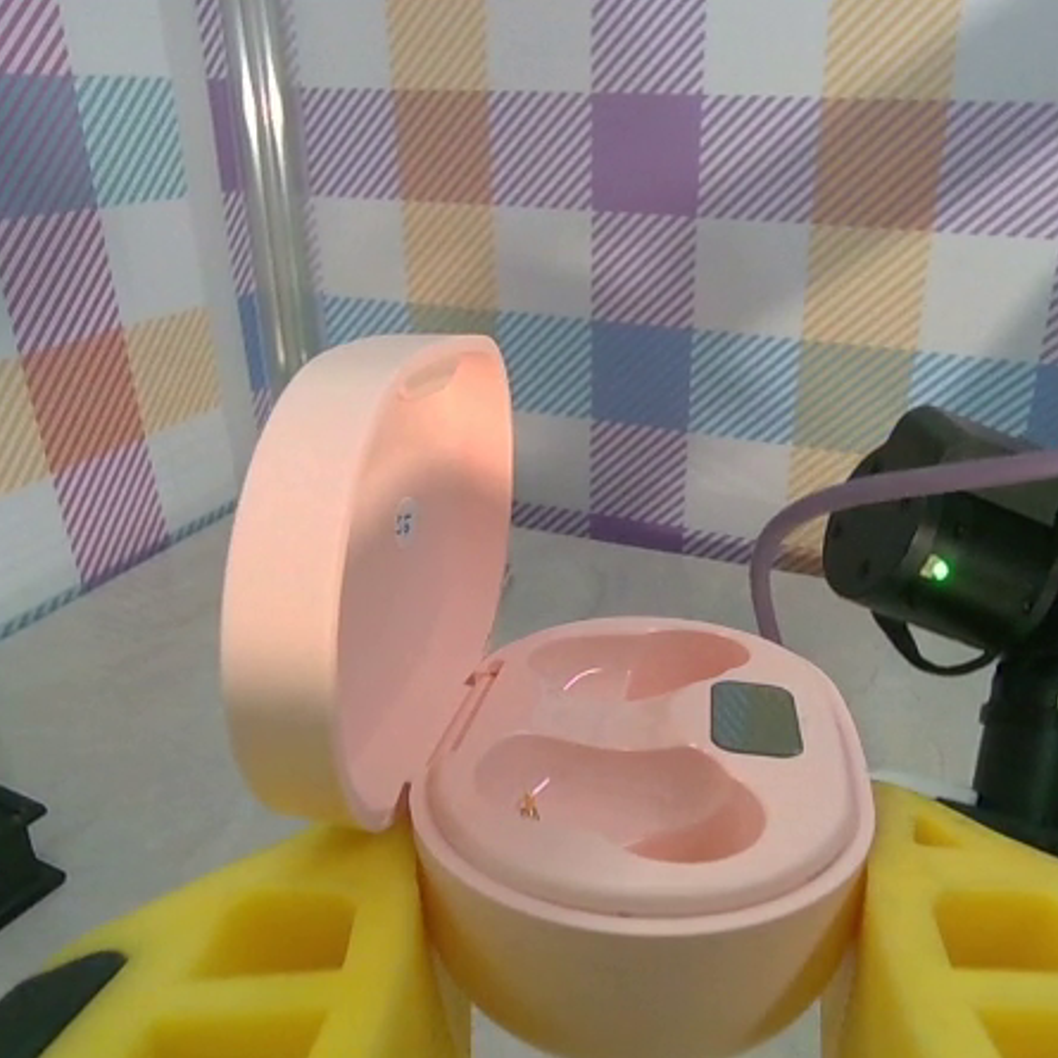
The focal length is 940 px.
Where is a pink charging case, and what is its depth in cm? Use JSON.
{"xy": [643, 804], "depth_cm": 7.7}
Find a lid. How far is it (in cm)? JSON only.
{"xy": [369, 545], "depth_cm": 8.1}
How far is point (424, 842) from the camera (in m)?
0.07
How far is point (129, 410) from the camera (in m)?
0.72
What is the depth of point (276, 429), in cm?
6.3
